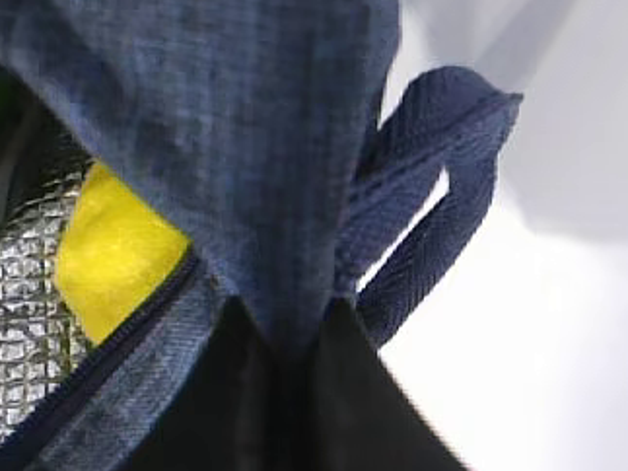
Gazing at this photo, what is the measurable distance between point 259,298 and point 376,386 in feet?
0.088

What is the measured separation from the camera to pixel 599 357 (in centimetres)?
24.8

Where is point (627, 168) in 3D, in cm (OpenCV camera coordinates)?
(7.8, -1.7, 24.1)

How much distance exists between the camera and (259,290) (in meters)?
0.117

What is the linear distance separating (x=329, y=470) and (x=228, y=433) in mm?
10

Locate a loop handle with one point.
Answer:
(436, 199)

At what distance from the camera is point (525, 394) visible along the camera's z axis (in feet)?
0.859

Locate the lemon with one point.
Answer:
(117, 248)

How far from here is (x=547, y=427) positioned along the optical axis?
10.18 inches

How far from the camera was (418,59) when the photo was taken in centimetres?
27.8

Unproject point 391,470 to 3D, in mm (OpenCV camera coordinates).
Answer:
(6, 19, 81)

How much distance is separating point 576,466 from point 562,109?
0.092 metres

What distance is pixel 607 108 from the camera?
0.796 ft

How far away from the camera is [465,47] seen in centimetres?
26.8

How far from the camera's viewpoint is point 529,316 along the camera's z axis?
10.22 inches
